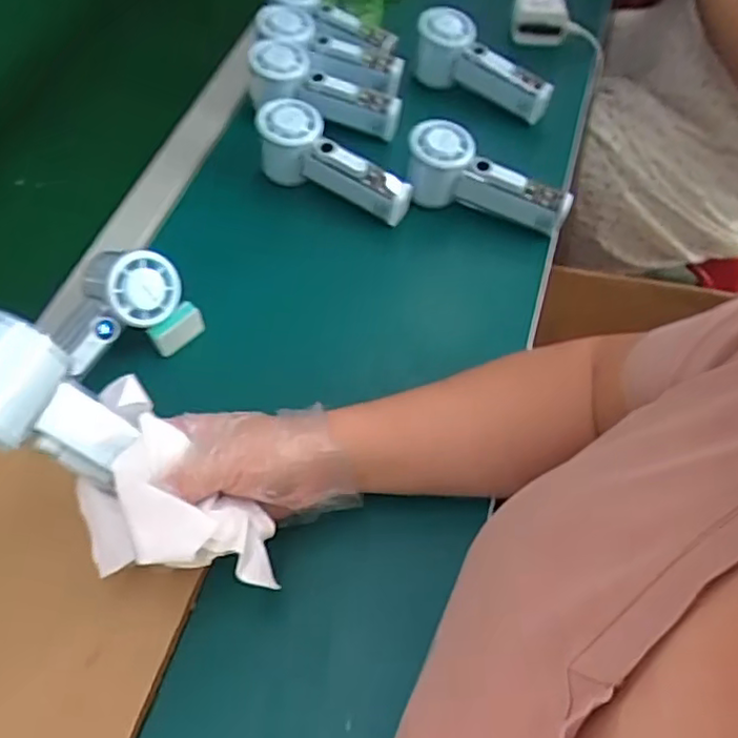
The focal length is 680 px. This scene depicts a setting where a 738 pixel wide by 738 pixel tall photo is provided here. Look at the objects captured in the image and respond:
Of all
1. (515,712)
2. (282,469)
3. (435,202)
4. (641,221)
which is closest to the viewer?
(515,712)

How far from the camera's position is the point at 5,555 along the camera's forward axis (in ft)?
1.43

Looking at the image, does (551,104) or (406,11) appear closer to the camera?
(551,104)

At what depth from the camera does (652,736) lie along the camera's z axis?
0.744 ft

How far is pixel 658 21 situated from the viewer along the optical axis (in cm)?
99.6

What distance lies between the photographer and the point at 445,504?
0.47 metres

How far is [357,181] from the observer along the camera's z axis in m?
0.61

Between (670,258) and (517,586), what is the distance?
0.83 m

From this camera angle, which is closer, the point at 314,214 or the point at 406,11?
the point at 314,214

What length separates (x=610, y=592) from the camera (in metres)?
0.27

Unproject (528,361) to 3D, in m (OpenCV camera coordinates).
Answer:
(0.111, -0.006, 0.474)

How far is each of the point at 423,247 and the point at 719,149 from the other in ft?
1.54

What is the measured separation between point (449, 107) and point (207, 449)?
0.51m

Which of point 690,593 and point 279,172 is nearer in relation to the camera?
point 690,593

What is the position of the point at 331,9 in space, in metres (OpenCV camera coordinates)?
(-0.040, -0.388, 0.732)

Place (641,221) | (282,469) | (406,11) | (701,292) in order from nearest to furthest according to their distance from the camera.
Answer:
(282,469) < (406,11) < (641,221) < (701,292)

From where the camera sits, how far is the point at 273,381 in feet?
2.44

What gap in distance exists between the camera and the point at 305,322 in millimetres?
720

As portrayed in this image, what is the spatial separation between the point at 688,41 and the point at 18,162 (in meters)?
1.30

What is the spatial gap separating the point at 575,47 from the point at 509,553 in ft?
2.15

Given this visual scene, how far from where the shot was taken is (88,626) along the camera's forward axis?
1.358 feet

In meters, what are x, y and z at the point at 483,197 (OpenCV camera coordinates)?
(0.104, -0.157, 0.619)

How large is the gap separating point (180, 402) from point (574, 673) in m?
0.55
